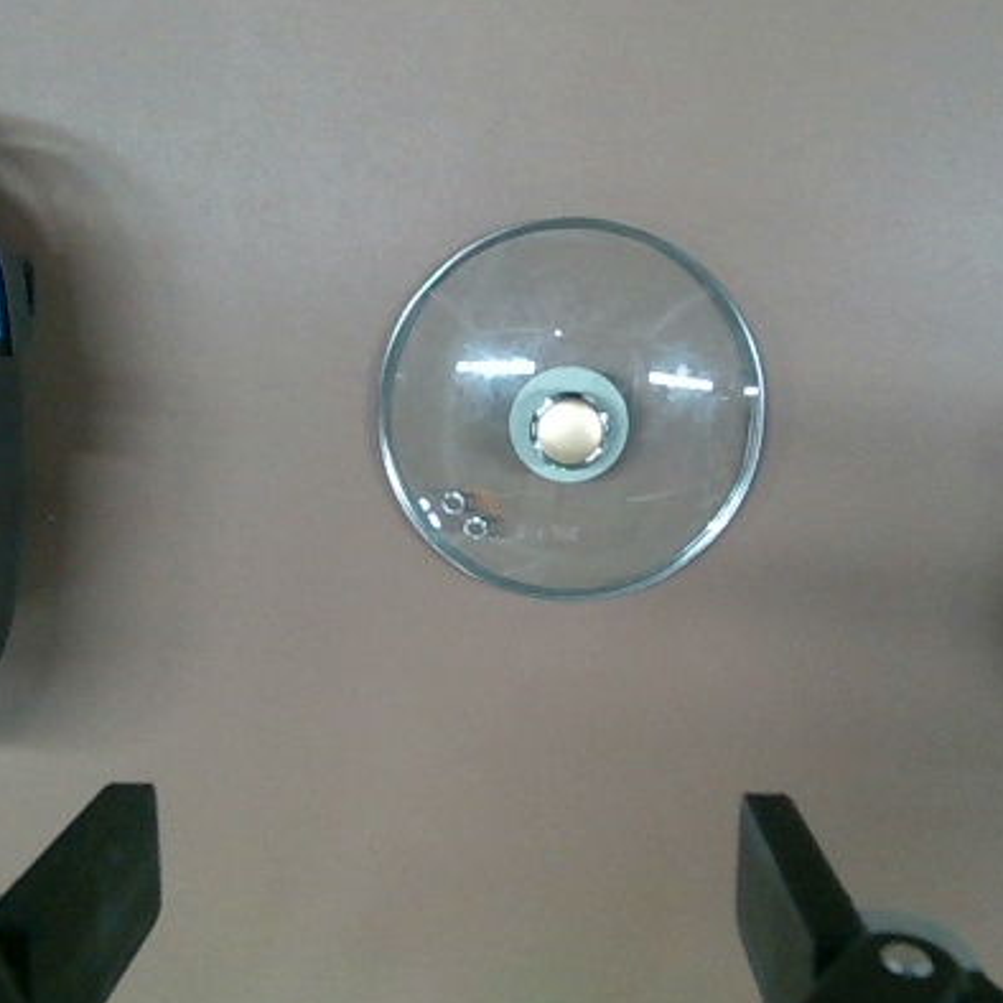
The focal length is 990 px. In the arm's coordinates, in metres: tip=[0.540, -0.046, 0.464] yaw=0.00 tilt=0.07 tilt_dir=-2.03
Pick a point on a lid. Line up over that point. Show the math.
Lid: at (574, 380)
Going straight down, the gripper lands at: (520, 457)
Gap right in the image ≈ 0.034 m
Gap up in the image ≈ 0.051 m
Image right, in the arm's axes = (cos(yaw), sin(yaw)) = (cos(0.00), sin(0.00)) = (1.000, 0.000)
Image up, in the arm's axes = (-sin(yaw), cos(yaw)) = (0.000, 1.000)
Move = gap right × image right + gap up × image up = 0.034 × (1.000, 0.000) + 0.051 × (0.000, 1.000) = (0.034, 0.051) m
Target = tip + move = (0.540, -0.046) + (0.034, 0.051) = (0.574, 0.005) m
Length of the move = √(0.034² + 0.051²) = 0.061 m
Lined up before the move (within 0.02 m)? 0.061 ≥ 0.02, so no
